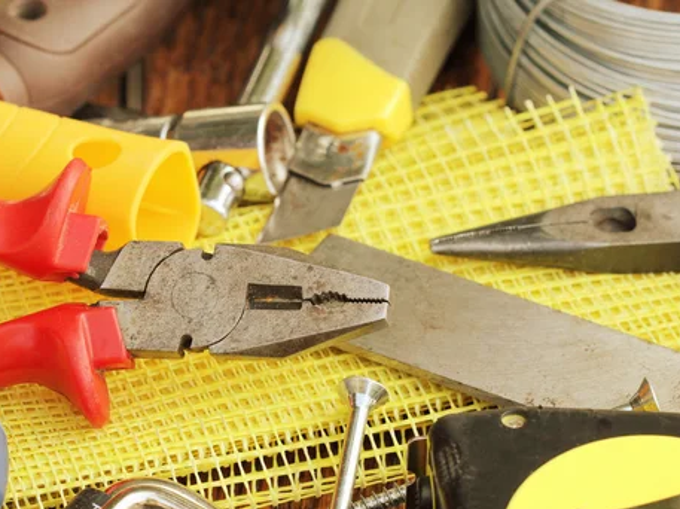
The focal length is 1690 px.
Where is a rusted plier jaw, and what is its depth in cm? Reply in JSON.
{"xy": [231, 299], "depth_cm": 37.3}
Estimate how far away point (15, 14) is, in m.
0.433
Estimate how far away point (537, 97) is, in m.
0.447
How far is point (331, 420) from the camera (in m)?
0.387
